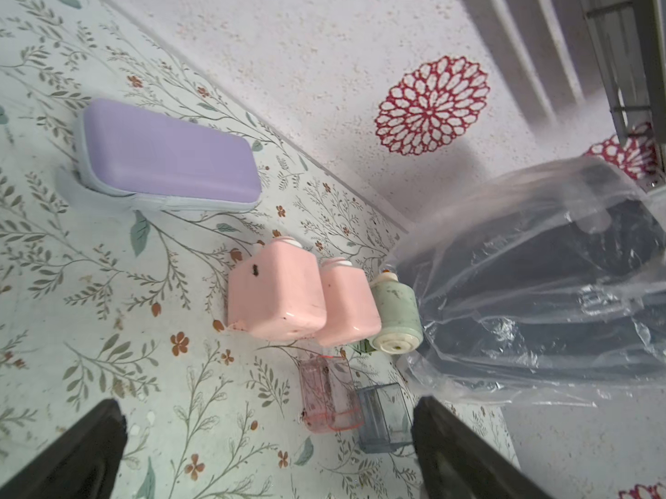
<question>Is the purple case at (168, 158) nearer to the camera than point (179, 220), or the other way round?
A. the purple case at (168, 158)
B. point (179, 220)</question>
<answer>A</answer>
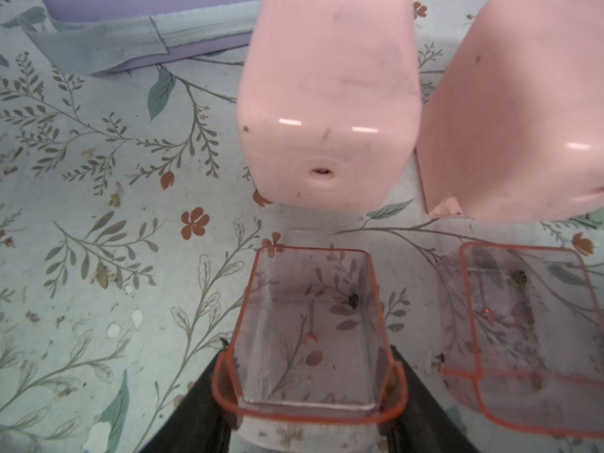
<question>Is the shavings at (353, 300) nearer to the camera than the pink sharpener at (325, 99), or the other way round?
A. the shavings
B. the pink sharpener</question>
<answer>B</answer>
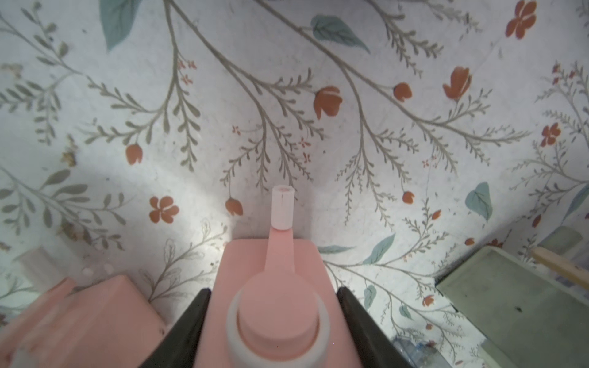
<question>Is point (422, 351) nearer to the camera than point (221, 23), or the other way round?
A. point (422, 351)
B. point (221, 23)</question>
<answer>B</answer>
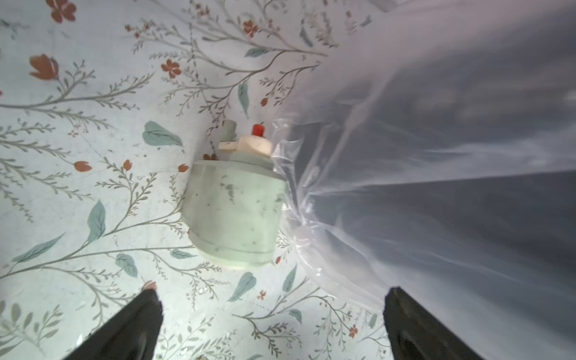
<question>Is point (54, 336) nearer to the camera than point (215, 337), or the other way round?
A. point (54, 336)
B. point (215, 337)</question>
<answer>A</answer>
